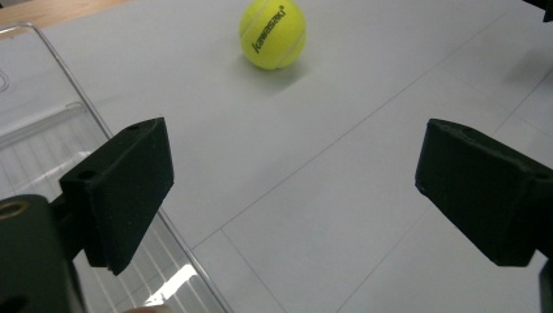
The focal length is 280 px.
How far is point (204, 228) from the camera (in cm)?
19.2
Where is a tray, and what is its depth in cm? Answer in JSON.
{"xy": [39, 131], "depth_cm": 21.8}
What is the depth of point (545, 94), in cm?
32.0
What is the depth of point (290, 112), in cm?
26.1
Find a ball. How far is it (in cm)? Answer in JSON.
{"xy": [273, 33], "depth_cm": 24.6}
